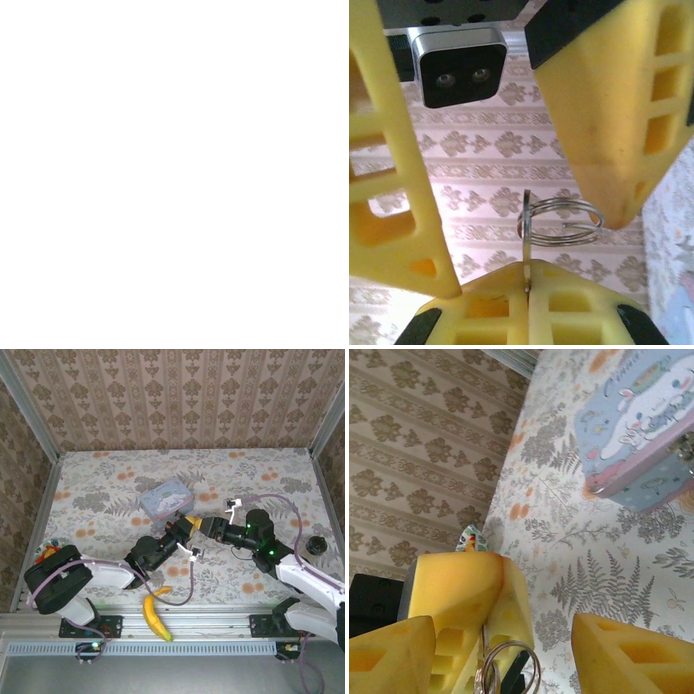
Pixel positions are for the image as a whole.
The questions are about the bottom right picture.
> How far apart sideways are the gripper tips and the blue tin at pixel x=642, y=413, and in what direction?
Estimate: 12.6 centimetres to the right.
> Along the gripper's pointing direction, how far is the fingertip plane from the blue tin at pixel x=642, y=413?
19.3 centimetres ahead.
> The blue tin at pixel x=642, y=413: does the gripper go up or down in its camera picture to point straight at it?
Up from the camera's view.
